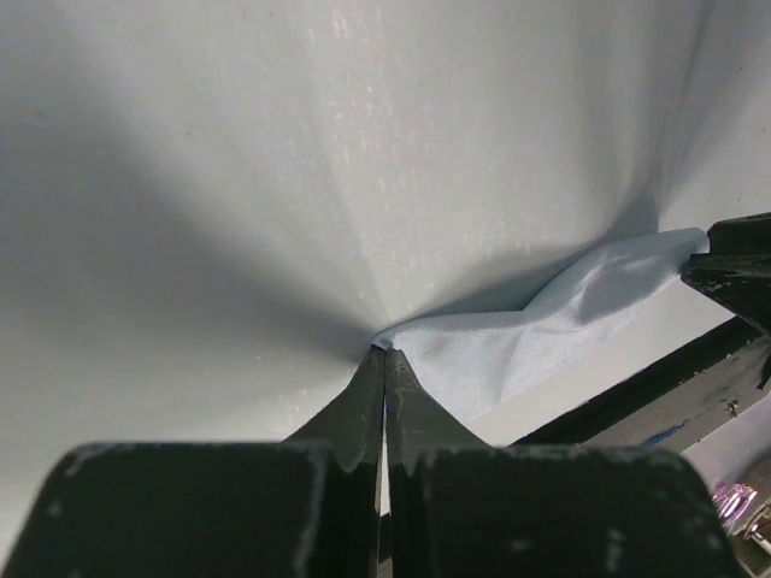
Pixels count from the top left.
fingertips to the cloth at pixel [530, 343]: 3 in
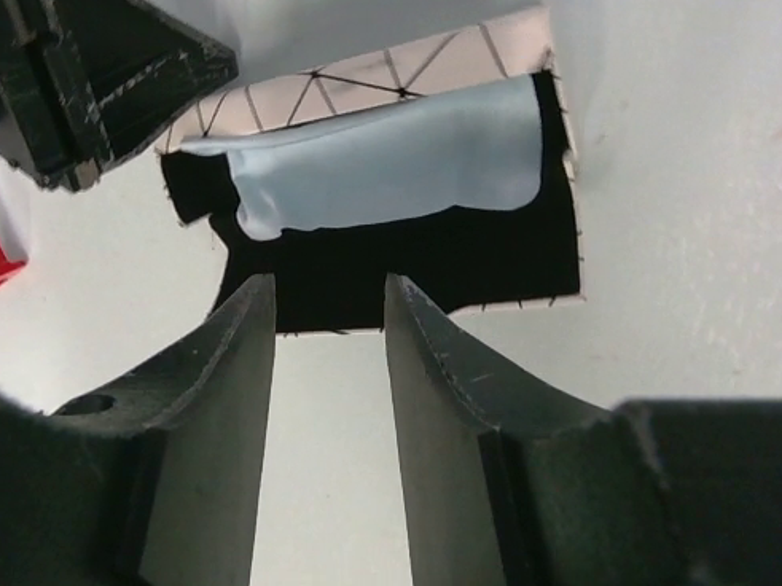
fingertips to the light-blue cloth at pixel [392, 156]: 4 in
